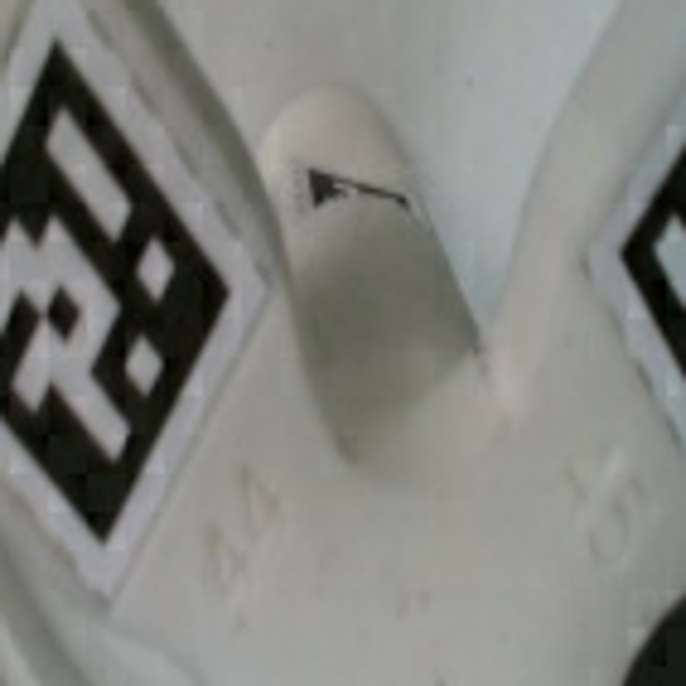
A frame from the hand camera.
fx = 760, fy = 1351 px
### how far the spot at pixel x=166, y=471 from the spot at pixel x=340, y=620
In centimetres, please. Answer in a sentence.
The distance from the spot at pixel x=166, y=471 to the spot at pixel x=340, y=620 is 2.0 cm.

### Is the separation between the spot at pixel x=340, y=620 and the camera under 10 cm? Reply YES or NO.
YES.

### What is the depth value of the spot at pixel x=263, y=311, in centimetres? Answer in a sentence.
From the viewpoint of this photo, the spot at pixel x=263, y=311 is 7.2 cm away.

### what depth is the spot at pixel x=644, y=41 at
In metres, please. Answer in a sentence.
The spot at pixel x=644, y=41 is at a depth of 0.071 m.

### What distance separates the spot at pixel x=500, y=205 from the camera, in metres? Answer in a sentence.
The spot at pixel x=500, y=205 is at a depth of 0.186 m.

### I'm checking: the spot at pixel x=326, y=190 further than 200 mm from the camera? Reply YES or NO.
NO.

